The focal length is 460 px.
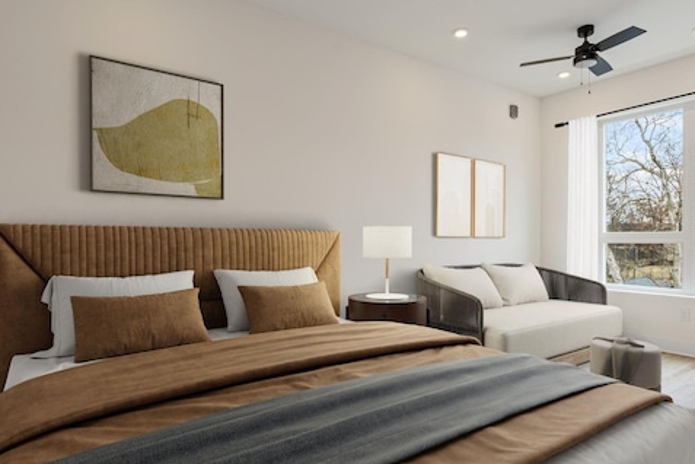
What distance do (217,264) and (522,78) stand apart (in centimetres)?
359

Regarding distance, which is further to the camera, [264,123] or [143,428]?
[264,123]

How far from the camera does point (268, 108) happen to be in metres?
3.29

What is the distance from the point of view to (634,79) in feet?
14.7

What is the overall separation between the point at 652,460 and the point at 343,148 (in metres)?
2.91

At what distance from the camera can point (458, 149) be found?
4.46 meters

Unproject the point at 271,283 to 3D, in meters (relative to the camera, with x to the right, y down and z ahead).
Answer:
(-0.46, 0.32, 2.76)

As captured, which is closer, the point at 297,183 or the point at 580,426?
the point at 580,426

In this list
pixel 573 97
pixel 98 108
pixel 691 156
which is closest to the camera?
pixel 98 108

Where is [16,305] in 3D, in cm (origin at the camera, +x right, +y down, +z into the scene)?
(-163, 37, 226)

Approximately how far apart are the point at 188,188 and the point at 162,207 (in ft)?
0.65

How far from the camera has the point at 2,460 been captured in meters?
1.05

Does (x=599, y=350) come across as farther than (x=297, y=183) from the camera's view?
No

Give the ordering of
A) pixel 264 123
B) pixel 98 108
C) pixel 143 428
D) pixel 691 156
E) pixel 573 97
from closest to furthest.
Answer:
pixel 143 428
pixel 98 108
pixel 264 123
pixel 691 156
pixel 573 97

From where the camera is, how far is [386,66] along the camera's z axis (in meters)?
3.97

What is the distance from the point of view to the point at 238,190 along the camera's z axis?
3127 millimetres

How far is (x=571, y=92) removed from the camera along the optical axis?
5.00m

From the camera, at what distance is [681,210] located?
423 centimetres

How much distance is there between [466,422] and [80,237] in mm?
2206

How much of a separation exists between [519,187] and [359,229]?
2.31 metres

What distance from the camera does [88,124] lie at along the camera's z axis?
2639mm

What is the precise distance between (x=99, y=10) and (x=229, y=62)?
78cm

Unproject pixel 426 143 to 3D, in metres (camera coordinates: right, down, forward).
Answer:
(0.72, -0.80, 4.22)
